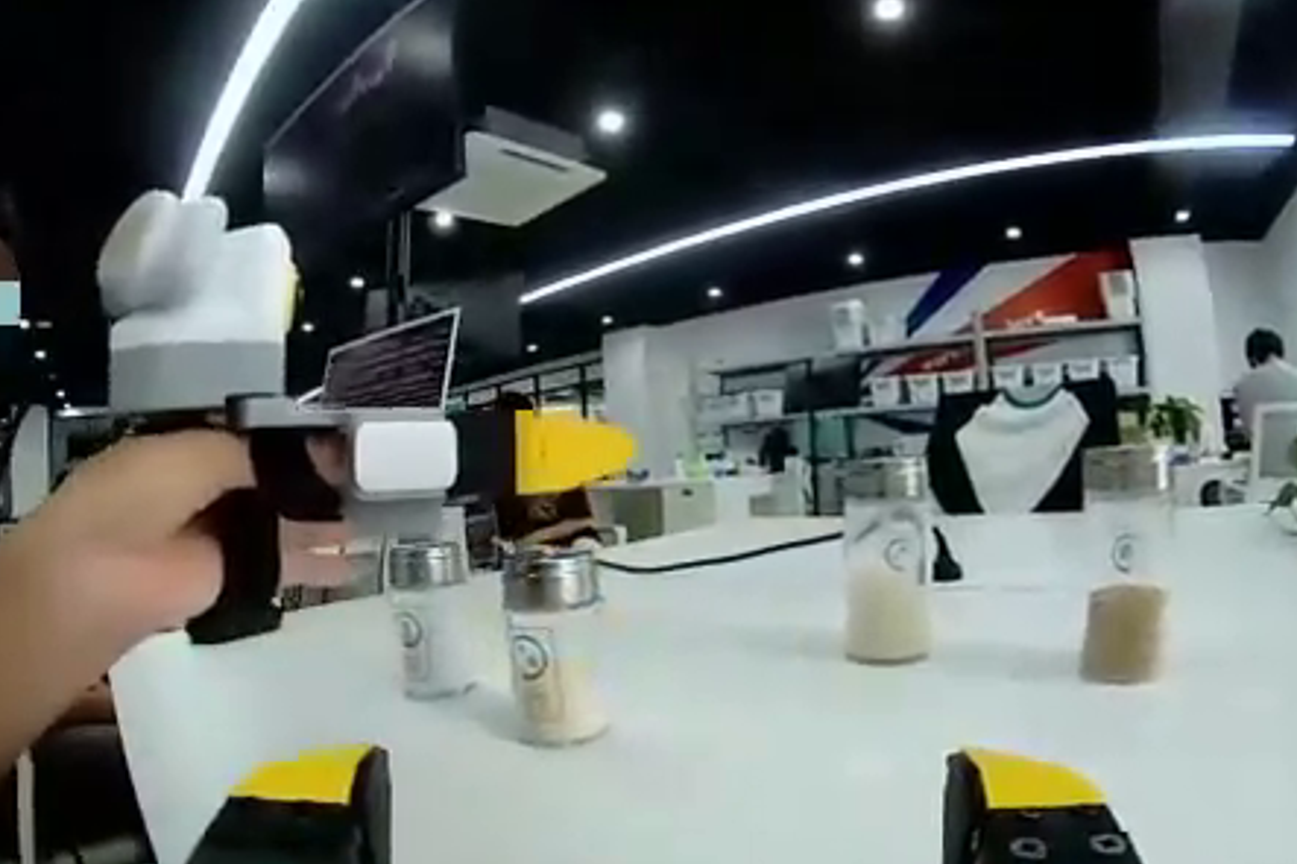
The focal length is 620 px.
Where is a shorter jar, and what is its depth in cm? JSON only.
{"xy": [423, 566], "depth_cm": 33.0}
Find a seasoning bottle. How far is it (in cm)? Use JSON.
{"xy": [551, 596], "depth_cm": 26.2}
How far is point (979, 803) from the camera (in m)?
0.077
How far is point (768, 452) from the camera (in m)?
5.547
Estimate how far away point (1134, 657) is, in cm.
24.2
